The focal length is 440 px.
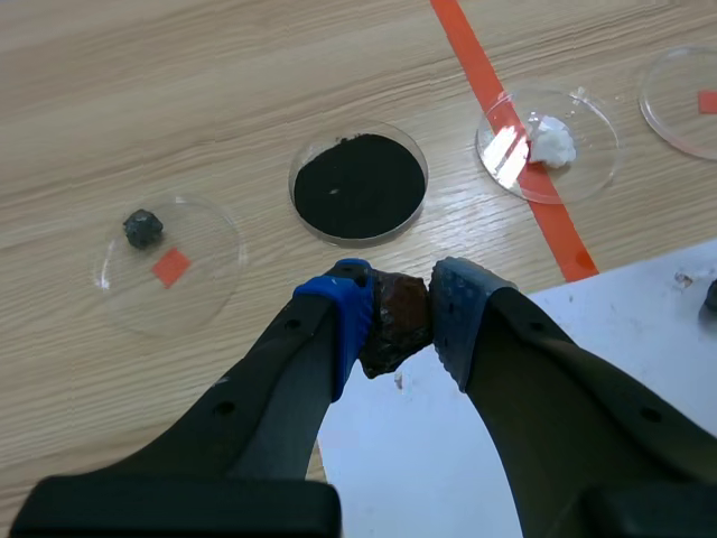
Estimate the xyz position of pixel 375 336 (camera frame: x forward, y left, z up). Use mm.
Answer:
(143, -4, -19)

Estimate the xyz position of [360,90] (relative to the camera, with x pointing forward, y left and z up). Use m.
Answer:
(0.319, 0.002, 0.136)

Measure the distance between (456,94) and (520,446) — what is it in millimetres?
271

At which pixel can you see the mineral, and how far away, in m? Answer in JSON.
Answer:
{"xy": [392, 332], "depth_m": 0.141}

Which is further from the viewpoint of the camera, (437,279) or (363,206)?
(363,206)

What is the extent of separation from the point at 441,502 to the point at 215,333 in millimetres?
156

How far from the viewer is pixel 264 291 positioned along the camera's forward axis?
0.269m

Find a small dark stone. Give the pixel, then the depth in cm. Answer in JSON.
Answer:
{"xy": [141, 228], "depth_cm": 26.8}

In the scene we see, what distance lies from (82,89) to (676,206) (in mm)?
429

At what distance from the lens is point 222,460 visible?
6.6cm

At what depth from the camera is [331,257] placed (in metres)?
0.274

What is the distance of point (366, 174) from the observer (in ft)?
0.953

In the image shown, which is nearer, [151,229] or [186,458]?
[186,458]

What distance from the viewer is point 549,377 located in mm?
89

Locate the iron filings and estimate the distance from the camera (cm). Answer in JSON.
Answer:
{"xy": [359, 185], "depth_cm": 28.8}

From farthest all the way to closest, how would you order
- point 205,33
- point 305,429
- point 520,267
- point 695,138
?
point 205,33 > point 695,138 > point 520,267 > point 305,429

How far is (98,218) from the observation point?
0.296 metres

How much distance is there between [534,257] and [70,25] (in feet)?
1.347

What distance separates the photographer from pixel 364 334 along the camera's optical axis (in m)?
0.141

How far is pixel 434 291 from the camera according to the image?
144 millimetres

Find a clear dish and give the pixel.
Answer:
(196, 275)
